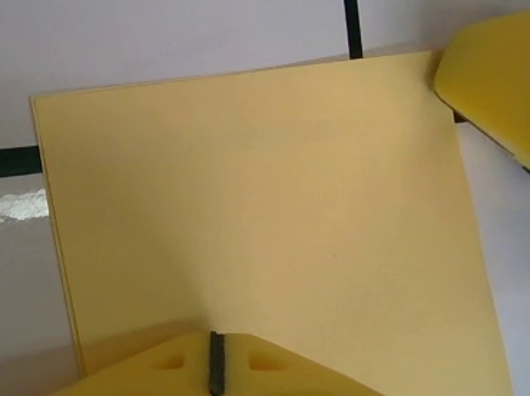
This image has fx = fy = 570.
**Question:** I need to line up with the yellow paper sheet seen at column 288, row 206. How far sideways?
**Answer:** Right 1.4 centimetres.

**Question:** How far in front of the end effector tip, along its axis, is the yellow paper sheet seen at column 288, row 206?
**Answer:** 2.3 centimetres.

